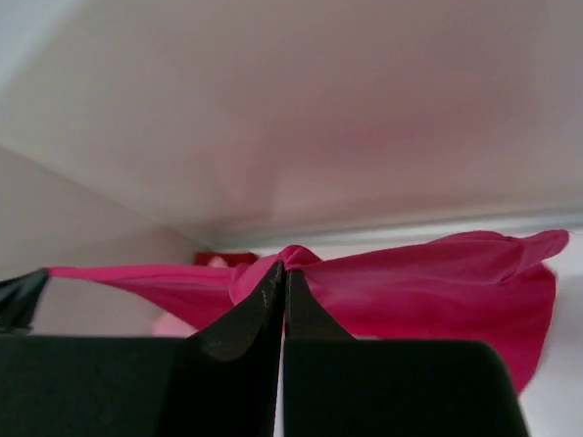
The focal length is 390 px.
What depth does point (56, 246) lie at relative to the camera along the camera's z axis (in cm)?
76.9

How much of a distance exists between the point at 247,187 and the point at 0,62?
1.164 ft

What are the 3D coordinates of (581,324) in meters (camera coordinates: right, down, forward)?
(0.350, 0.128, 0.449)

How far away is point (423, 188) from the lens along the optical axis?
1.745 ft

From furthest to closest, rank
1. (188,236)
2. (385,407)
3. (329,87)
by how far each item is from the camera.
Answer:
1. (188,236)
2. (329,87)
3. (385,407)

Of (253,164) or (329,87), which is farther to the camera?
(253,164)

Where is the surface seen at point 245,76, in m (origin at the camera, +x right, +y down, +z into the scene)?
(-0.046, -0.143, 0.390)

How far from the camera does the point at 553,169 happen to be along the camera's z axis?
437 millimetres

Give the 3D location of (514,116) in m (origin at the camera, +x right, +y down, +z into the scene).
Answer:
(0.218, -0.100, 0.367)

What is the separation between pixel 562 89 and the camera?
12.86 inches

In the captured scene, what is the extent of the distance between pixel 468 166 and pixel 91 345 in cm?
49.1

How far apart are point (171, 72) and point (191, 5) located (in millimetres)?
92

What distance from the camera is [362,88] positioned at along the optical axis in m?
0.37

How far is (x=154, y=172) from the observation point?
2.173 feet

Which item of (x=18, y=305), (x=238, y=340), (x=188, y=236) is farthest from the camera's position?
(x=188, y=236)

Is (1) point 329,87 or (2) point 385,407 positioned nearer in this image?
(2) point 385,407

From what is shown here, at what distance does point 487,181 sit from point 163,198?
58.4cm

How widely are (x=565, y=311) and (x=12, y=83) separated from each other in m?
0.76

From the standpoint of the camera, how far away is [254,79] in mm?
390

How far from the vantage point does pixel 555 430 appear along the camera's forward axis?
0.42 m

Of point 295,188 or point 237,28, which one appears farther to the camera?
point 295,188

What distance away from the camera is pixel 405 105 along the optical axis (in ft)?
1.25

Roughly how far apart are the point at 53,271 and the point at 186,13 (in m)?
0.39
